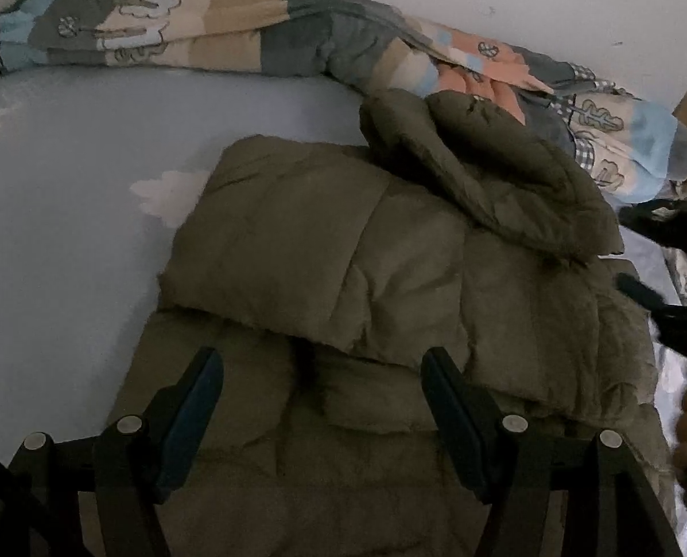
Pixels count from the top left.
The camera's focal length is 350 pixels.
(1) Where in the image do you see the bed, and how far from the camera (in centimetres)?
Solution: (39, 222), 23.2cm
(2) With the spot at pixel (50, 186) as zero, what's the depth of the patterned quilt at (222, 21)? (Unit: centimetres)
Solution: 13.6cm
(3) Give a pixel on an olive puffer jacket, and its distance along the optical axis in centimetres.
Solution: (383, 279), 20.2cm
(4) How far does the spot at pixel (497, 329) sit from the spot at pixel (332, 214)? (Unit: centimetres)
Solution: 12.8cm
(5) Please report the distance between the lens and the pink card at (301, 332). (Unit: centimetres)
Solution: Not in view
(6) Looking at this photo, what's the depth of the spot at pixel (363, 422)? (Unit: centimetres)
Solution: 18.1cm
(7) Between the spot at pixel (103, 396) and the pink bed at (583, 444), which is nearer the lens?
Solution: No pink bed in this image
